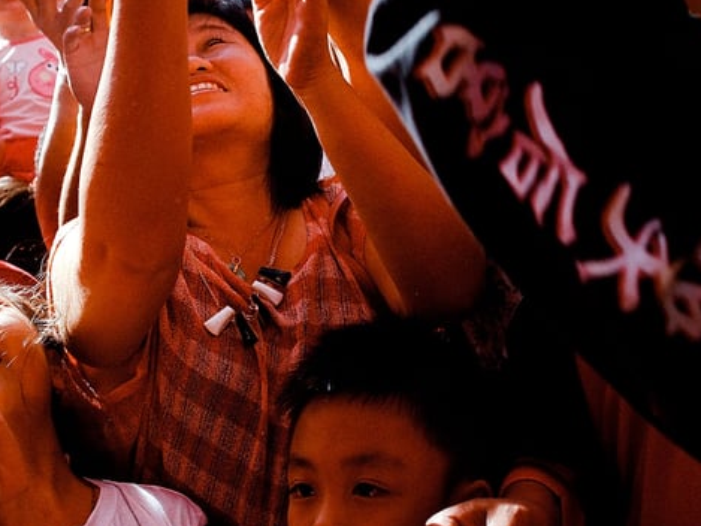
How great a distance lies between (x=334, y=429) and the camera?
1.39 metres

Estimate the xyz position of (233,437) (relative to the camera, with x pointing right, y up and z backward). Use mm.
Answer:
(-147, -219, -1528)

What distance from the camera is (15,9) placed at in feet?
12.5

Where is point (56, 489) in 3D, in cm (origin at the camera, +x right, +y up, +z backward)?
(-38, -29, -154)

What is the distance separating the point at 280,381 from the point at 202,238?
0.25 metres

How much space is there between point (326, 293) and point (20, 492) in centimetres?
47

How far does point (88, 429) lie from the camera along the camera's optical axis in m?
1.63

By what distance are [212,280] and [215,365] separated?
115 mm

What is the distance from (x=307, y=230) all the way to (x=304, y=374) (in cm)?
26

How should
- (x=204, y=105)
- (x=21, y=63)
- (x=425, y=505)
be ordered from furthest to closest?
(x=21, y=63) > (x=204, y=105) > (x=425, y=505)

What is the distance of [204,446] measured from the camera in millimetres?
1530

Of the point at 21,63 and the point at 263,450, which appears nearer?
the point at 263,450

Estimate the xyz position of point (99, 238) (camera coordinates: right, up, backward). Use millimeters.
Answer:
(-286, 28, -1386)

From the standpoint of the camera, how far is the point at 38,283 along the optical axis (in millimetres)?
1885

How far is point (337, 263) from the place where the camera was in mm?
1613

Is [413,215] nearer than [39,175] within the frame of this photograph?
Yes

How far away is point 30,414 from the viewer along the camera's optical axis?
5.13 feet

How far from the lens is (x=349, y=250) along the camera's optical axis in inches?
64.8

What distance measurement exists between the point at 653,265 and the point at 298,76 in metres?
0.90

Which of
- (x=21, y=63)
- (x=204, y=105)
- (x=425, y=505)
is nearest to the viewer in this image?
(x=425, y=505)

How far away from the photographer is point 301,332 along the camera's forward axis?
5.05 feet

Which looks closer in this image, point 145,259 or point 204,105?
point 145,259

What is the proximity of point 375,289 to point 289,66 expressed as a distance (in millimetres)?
333
